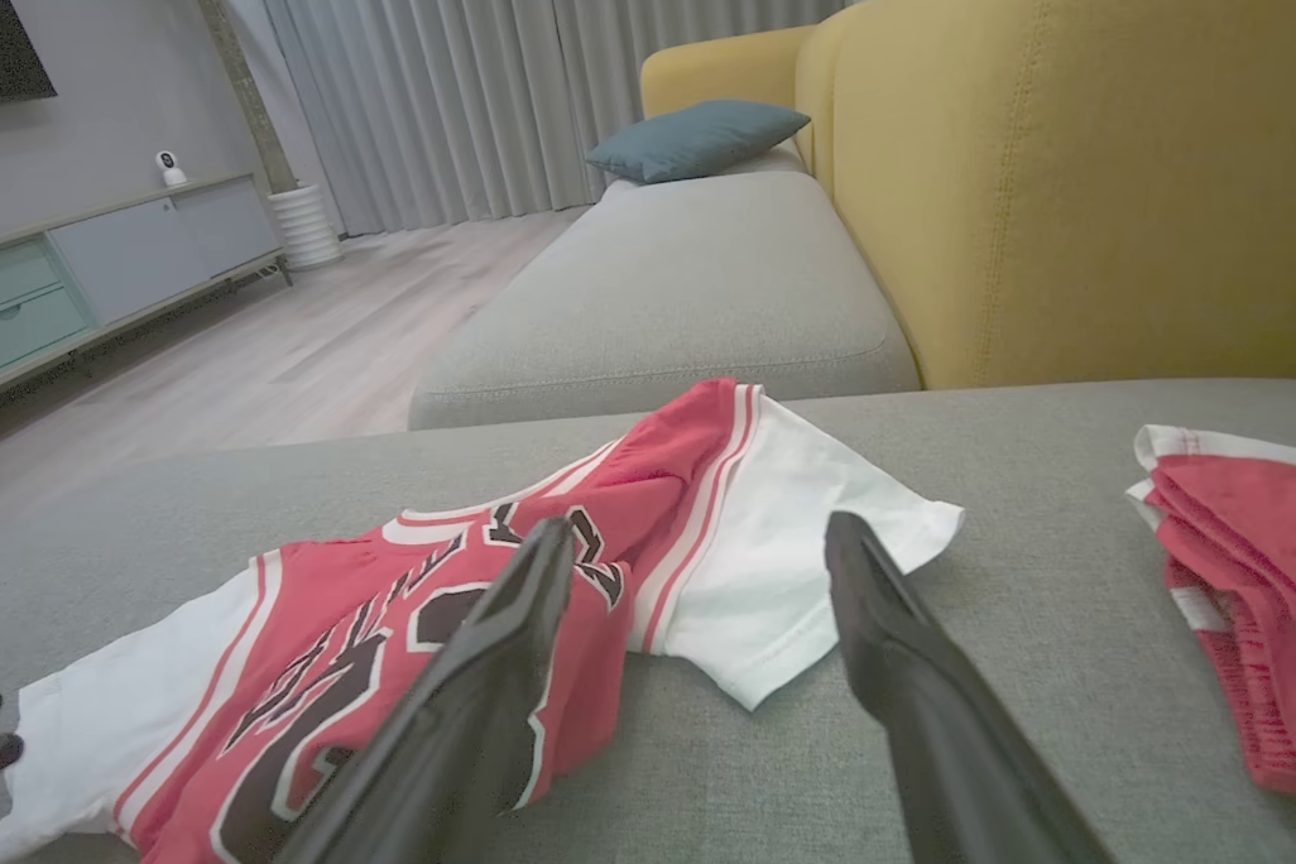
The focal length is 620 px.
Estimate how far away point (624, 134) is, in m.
1.72
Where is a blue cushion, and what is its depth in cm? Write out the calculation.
Pixel: (692, 142)
Edge pixels: (604, 170), (793, 111)
Apparent span = sqrt((793 - 604)**2 + (170 - 111)**2) = 198 px
Real span ~ 52.5 cm
Distance from the camera = focal length * real span / apparent span = 620 * 52.5 / 198 = 164.4 cm
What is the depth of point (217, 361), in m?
2.02
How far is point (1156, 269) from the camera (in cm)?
47.3
